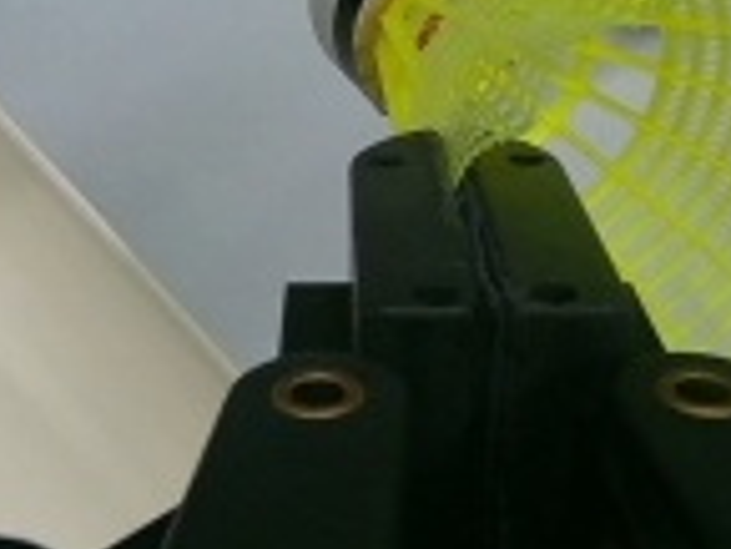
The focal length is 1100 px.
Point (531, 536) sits 3in from the camera.
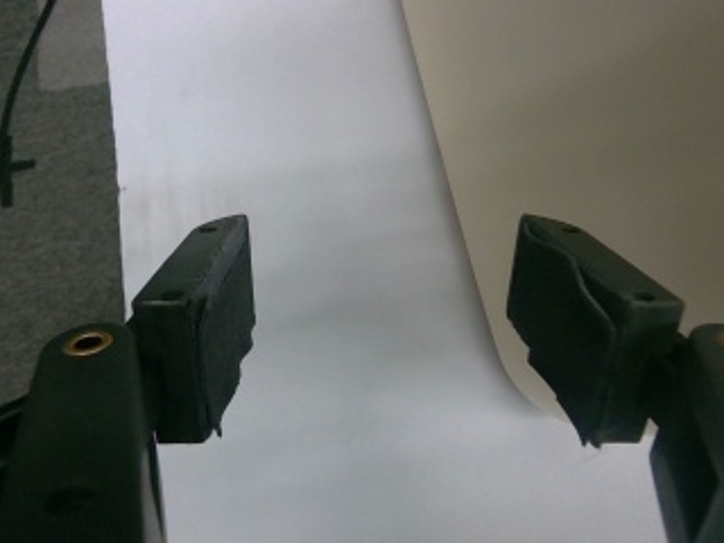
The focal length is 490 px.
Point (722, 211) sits 8in from the camera.
